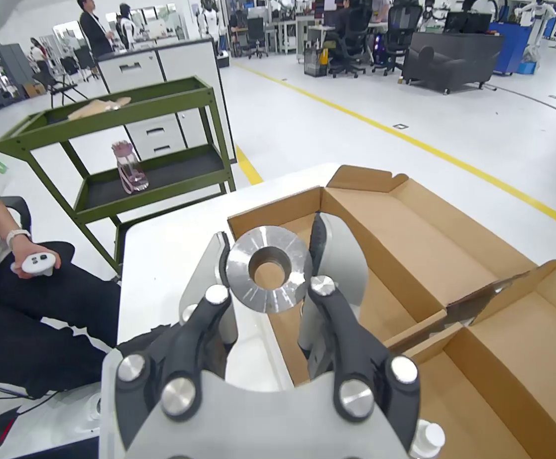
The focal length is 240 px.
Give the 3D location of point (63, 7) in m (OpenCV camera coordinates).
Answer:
(-4.289, -4.448, 4.176)

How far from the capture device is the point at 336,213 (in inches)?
18.84

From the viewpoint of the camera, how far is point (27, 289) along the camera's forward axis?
0.53 metres

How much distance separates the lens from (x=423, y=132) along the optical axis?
204.2 centimetres

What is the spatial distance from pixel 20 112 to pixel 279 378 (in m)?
6.01

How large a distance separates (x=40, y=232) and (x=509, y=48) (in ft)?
17.87

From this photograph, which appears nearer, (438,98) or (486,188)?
(486,188)

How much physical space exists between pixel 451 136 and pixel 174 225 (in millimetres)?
2326

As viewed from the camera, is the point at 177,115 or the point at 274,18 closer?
the point at 177,115

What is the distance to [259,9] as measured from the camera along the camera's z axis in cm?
464.0

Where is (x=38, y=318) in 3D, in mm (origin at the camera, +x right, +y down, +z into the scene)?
(-607, 224, 556)

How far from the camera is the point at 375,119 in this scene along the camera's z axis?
233.4 centimetres

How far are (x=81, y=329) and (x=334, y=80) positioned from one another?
4.20m

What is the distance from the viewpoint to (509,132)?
190.1 centimetres

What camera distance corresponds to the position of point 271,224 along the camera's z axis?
51.0 centimetres

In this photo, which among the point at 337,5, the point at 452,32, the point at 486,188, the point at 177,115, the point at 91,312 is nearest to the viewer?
the point at 91,312

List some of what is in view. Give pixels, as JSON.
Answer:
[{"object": "metal disc", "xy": [269, 274]}]

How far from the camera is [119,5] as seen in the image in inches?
166.49
